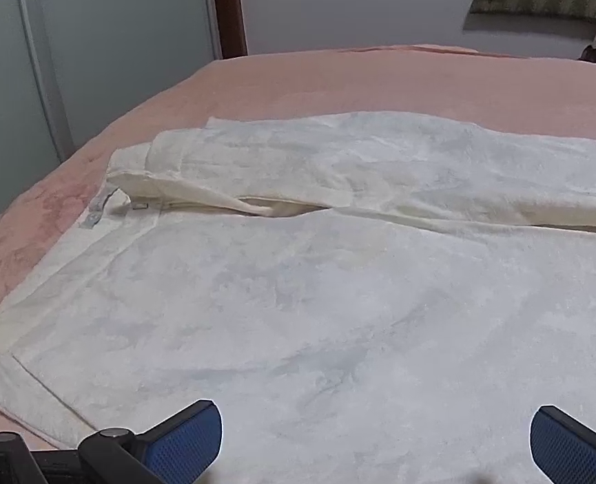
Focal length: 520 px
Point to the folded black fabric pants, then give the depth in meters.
I don't see the folded black fabric pants anywhere in the frame.
